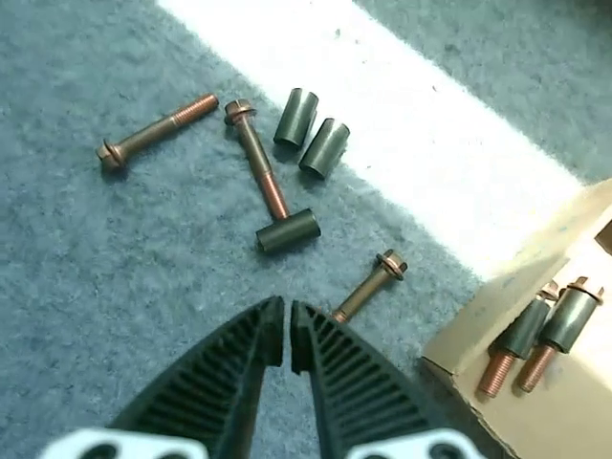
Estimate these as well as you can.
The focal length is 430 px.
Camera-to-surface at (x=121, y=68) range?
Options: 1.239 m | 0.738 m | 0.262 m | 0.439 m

0.262 m

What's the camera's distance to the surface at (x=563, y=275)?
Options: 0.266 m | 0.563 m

0.266 m

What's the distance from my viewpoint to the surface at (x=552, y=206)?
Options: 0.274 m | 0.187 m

0.274 m

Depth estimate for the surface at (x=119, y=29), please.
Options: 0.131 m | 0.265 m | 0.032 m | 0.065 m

0.265 m

